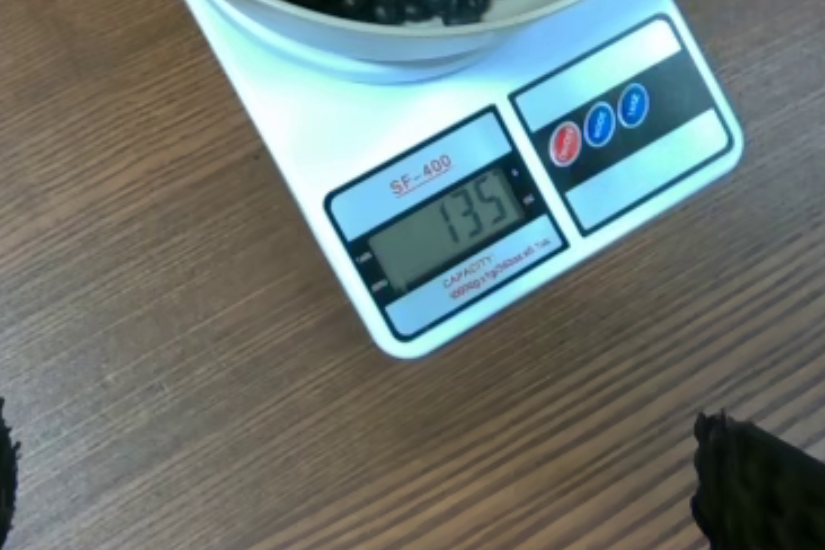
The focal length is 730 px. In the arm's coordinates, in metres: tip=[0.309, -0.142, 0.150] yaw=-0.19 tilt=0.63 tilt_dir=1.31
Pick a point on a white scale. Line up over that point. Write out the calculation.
White scale: at (472, 172)
Where the gripper would land: (343, 369)
Offset right in the image ≈ 0.041 m
Offset up in the image ≈ 0.067 m
Image right, in the arm's axes = (cos(yaw), sin(yaw)) = (cos(-0.19), sin(-0.19)) = (0.982, -0.189)
Image up, in the arm's axes = (-sin(yaw), cos(yaw)) = (0.189, 0.982)
Move = offset right × image right + offset up × image up = 0.041 × (0.982, -0.189) + 0.067 × (0.189, 0.982) = (0.053, 0.058) m
Target = tip + move = (0.309, -0.142) + (0.053, 0.058) = (0.362, -0.084) m
Distance to move = √(0.053² + 0.058²) = 0.079 m
Lined up to begin with (within 0.02 m)? 0.079 ≥ 0.02, so no
